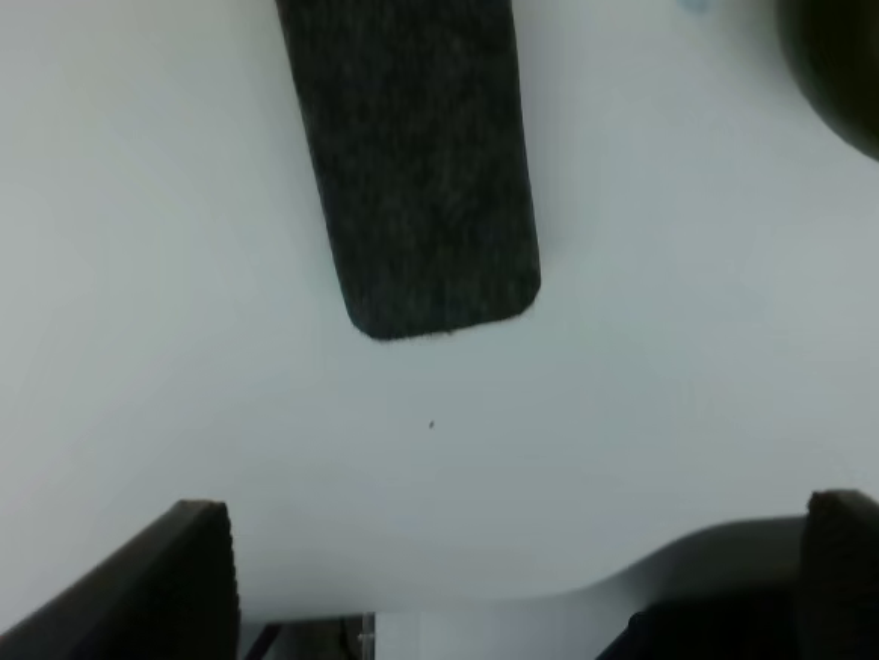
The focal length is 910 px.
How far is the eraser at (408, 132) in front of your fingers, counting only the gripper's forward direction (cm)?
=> 10.3 centimetres
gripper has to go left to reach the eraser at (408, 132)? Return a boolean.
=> true
